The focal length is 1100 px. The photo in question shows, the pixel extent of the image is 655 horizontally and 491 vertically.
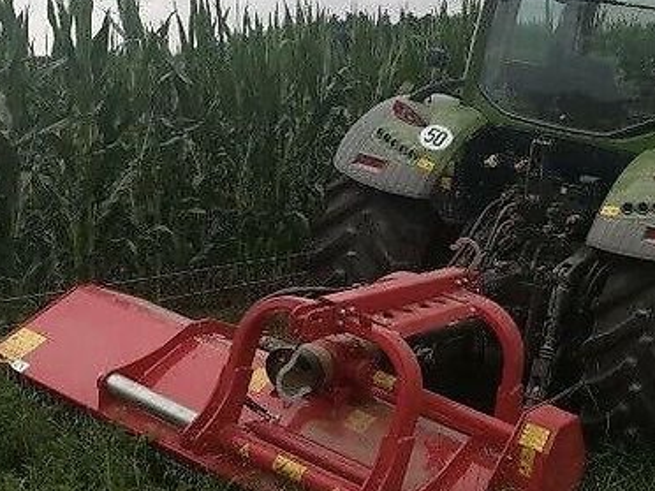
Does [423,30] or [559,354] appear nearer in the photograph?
[559,354]

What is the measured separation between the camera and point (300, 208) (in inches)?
248

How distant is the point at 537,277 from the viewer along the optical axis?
391cm

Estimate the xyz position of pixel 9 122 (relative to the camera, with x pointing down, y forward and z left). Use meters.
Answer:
(-0.55, 5.06, 1.39)

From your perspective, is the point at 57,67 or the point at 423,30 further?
the point at 423,30

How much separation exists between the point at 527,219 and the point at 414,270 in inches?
20.4

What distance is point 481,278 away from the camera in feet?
12.6

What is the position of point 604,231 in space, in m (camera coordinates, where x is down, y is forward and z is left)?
(-0.05, 3.72, -0.95)

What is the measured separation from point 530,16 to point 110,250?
2387 millimetres

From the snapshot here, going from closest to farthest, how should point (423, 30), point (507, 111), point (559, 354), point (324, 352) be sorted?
point (324, 352) → point (559, 354) → point (507, 111) → point (423, 30)

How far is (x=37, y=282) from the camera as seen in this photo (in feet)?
17.6

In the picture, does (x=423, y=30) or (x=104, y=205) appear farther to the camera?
(x=423, y=30)

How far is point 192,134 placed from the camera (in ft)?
19.4

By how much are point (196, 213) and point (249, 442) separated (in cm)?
276

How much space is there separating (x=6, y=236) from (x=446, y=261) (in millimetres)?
2050

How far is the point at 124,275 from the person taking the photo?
18.7 ft

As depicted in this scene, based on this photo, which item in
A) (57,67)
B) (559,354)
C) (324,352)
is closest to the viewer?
(324,352)

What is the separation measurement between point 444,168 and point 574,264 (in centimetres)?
75

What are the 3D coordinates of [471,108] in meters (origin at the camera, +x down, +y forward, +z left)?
(-0.58, 4.58, -0.60)

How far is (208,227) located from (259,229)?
35 centimetres

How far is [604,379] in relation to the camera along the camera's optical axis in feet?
12.0

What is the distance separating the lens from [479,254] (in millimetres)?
3933

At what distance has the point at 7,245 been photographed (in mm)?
5203
